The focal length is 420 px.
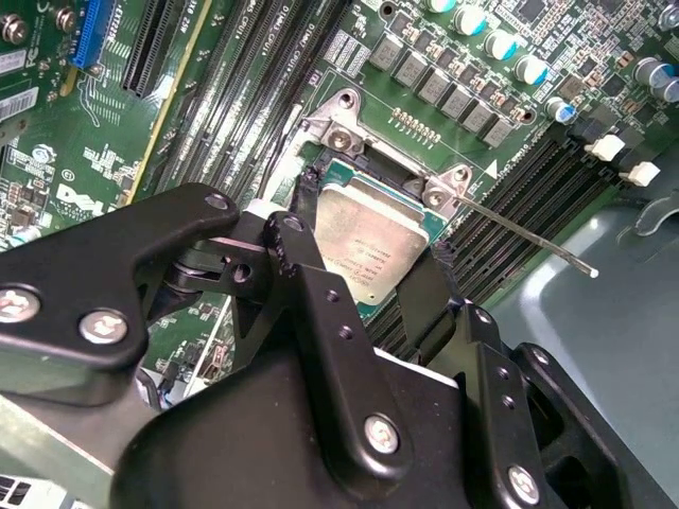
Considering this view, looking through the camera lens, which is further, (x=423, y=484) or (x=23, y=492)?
(x=23, y=492)

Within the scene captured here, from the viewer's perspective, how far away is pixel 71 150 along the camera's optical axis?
16.8cm

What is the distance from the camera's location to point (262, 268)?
10.7 centimetres

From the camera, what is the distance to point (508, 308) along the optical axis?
0.21 metres

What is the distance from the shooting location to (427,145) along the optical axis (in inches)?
6.55

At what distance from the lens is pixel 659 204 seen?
15.9cm

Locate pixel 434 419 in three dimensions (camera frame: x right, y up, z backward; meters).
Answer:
(0.018, -0.032, -0.080)

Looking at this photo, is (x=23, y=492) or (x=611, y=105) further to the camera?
(x=23, y=492)

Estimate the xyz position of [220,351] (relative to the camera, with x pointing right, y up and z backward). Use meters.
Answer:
(-0.065, -0.055, -0.231)

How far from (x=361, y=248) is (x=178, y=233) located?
7.2 cm

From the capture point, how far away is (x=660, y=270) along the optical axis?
0.507ft

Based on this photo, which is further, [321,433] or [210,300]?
[210,300]

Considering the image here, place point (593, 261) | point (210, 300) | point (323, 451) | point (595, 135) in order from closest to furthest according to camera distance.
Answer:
point (323, 451) → point (595, 135) → point (593, 261) → point (210, 300)

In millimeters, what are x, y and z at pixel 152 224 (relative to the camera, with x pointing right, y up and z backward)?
(-38, 6, -86)

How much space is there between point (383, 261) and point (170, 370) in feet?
0.51

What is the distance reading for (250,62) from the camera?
148 mm

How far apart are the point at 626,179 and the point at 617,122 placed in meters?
0.02

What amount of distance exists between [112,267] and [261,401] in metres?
0.03

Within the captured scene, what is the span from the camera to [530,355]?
11.3cm

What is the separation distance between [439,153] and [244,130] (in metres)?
0.08

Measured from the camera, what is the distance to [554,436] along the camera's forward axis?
100 millimetres

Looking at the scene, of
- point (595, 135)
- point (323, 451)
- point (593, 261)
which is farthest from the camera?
point (593, 261)

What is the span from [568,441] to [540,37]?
129 mm
